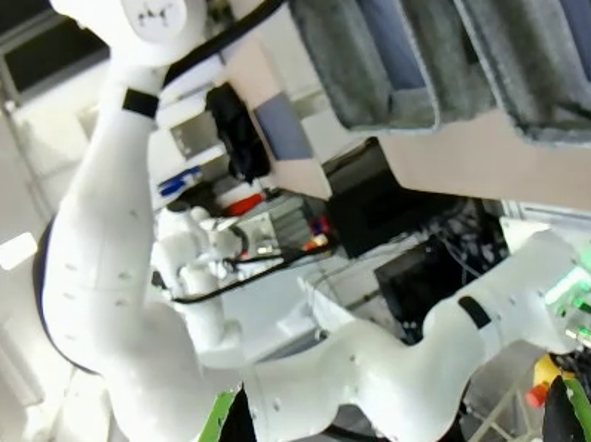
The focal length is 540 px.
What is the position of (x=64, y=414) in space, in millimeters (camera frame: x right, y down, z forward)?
(-1574, 1259, 3273)

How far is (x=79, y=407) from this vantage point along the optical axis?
11.739ft

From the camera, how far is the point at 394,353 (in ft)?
2.368

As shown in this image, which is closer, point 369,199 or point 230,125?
point 369,199

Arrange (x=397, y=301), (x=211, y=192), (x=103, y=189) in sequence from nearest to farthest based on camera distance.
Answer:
(x=103, y=189) → (x=397, y=301) → (x=211, y=192)

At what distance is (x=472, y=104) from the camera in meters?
0.514

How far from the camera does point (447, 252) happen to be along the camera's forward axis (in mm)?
2910

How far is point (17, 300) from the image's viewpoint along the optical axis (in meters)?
3.676

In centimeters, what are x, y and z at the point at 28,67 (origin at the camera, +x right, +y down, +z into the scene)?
(-332.7, -192.2, 604.9)

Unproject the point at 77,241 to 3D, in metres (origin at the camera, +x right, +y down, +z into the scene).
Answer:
(-0.207, 0.017, 0.490)

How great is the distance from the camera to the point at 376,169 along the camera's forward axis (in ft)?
6.259

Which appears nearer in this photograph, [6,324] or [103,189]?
[103,189]

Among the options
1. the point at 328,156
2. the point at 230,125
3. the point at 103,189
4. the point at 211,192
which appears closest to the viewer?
the point at 103,189

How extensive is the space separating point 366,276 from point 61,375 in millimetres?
2367

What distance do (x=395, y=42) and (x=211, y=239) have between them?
1312 mm

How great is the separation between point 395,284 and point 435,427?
2212mm

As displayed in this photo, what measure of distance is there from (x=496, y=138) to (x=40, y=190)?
6.461 m

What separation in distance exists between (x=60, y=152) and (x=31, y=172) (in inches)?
17.10

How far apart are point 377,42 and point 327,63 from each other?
78 mm

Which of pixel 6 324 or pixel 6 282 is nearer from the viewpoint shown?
pixel 6 324

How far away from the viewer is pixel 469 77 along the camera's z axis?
50.6 centimetres

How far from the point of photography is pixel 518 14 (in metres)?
0.408

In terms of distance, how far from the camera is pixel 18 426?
2593 millimetres
